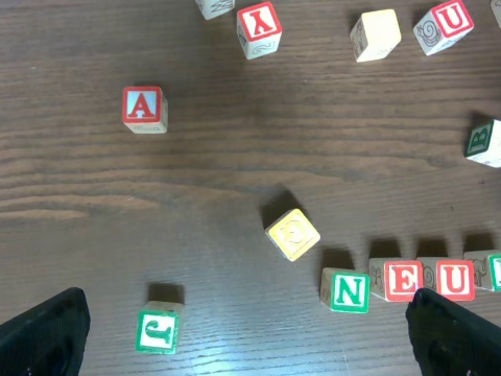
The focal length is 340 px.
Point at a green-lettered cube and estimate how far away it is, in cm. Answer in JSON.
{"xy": [158, 329], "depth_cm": 24.7}
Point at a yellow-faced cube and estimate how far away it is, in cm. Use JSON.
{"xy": [292, 234], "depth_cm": 26.0}
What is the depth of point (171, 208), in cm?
28.8
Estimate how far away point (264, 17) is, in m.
0.278
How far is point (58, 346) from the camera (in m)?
0.083
